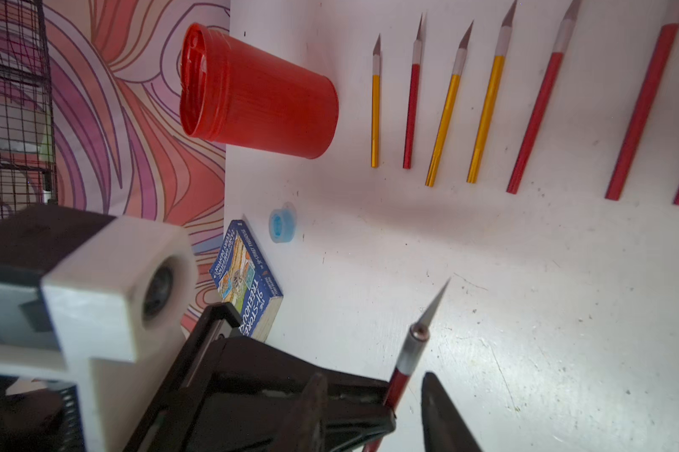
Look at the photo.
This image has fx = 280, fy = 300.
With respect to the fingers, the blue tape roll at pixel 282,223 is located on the left.
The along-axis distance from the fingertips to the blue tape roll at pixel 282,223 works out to 13 in.
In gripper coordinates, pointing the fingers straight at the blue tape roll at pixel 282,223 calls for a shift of 6 in to the left and 4 in down.
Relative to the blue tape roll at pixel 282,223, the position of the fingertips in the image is lower.
